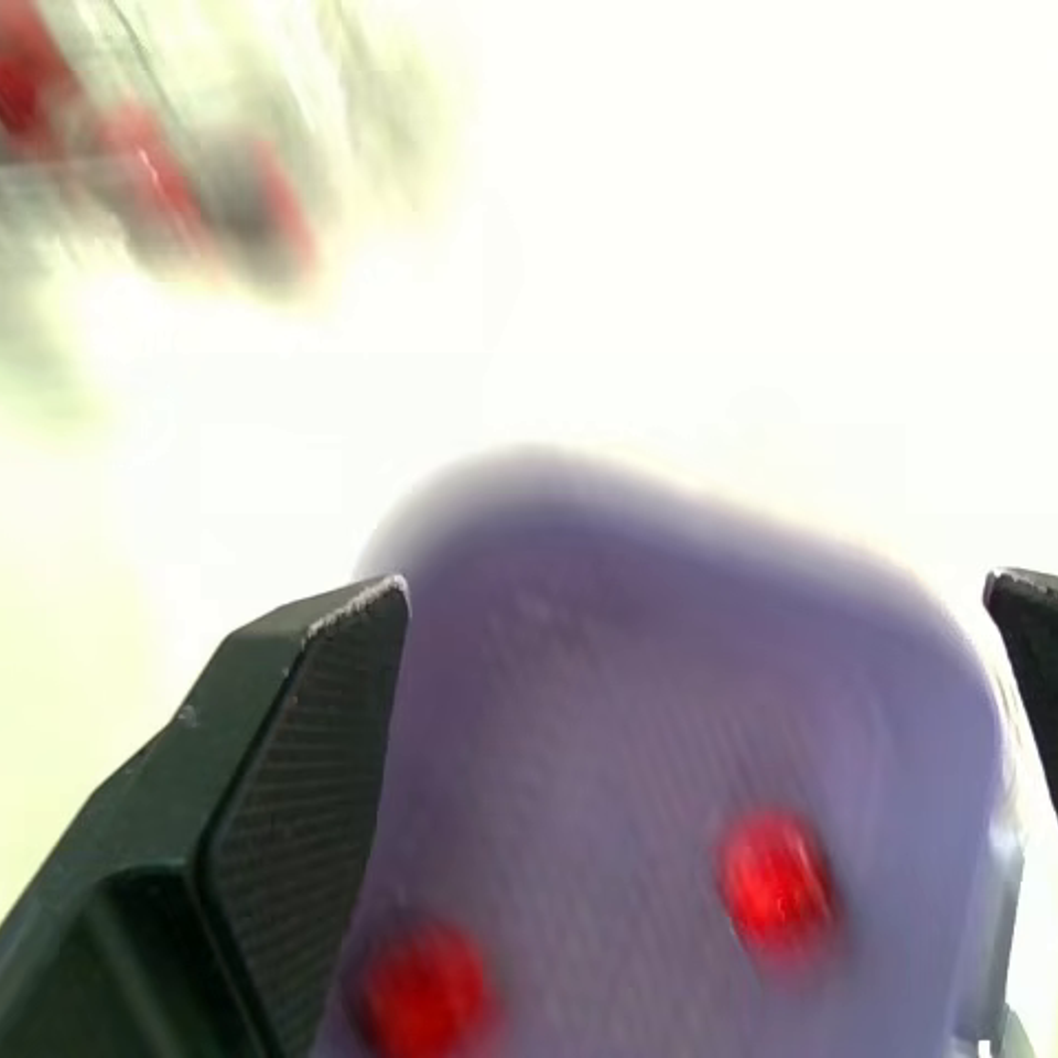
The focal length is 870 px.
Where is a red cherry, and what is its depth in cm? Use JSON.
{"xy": [779, 893], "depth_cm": 20.9}
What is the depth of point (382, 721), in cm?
8.8
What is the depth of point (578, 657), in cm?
22.6
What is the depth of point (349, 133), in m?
0.28
